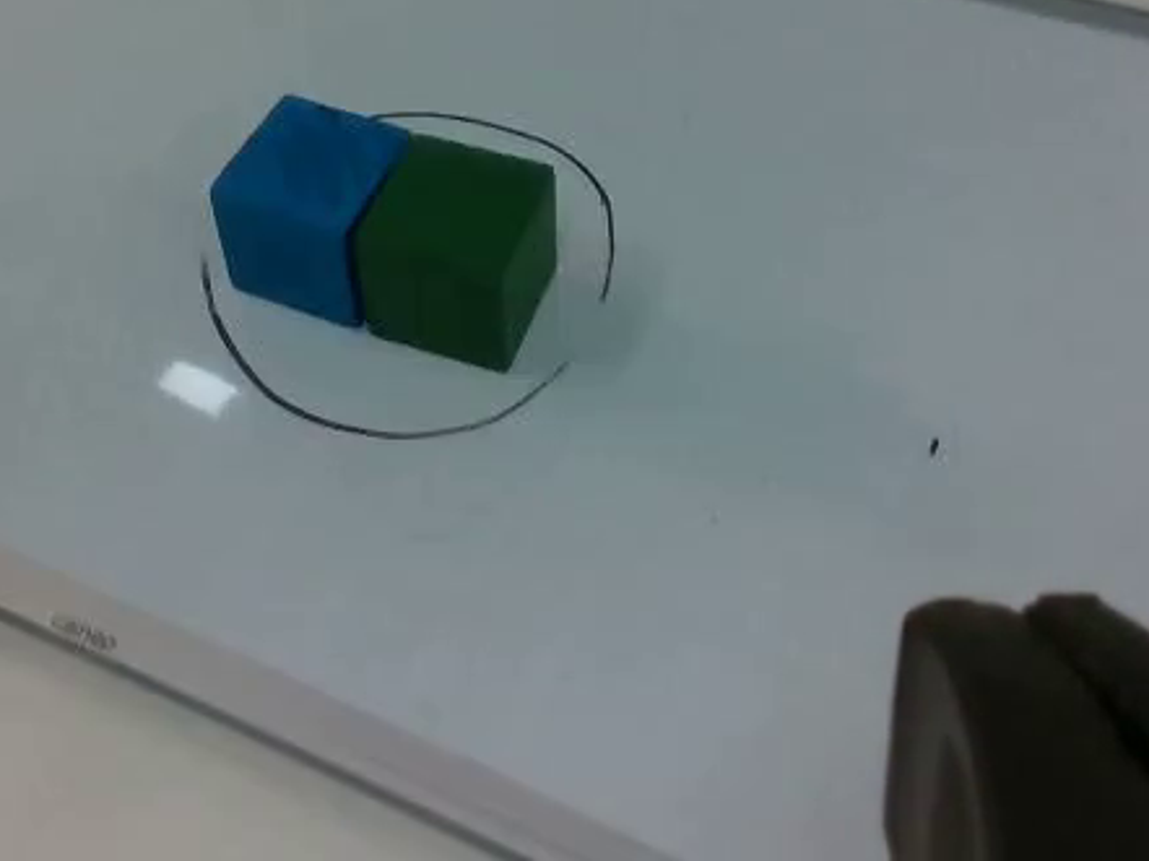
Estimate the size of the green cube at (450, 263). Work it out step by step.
Physical span ≈ 6.6 cm
Edges: (426, 350), (483, 150)
Span in pixels = √((483 − 426)² + (350 − 150)²) = 208 px
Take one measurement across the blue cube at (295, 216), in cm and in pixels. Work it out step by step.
Physical span ≈ 6.6 cm
Edges: (273, 301), (324, 107)
Span in pixels = √((324 − 273)² + (301 − 107)²) = 201 px
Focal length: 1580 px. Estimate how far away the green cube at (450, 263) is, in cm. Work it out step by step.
Distance = focal length × physical span ÷ span in pixels = 1580 × 6.6 ÷ 208 = 50.1 cm
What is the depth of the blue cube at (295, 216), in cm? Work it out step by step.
Distance = focal length × physical span ÷ span in pixels = 1580 × 6.6 ÷ 201 = 51.9 cm
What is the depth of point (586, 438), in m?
0.482
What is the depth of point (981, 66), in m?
0.575
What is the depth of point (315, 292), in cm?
50.9
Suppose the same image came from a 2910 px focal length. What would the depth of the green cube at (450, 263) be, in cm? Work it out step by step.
Distance = focal length × physical span ÷ span in pixels = 2910 × 6.6 ÷ 208 = 92.3 cm
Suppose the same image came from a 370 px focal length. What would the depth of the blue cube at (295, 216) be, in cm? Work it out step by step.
Distance = focal length × physical span ÷ span in pixels = 370 × 6.6 ÷ 201 = 12.1 cm
